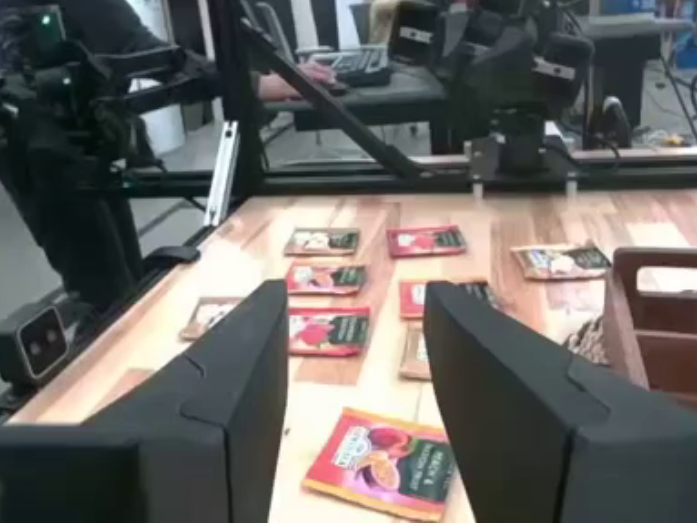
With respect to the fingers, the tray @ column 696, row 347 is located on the right.
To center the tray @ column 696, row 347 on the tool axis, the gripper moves 0.202 meters to the right and 0.130 meters down.
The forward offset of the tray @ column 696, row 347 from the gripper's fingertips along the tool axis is 0.172 meters.
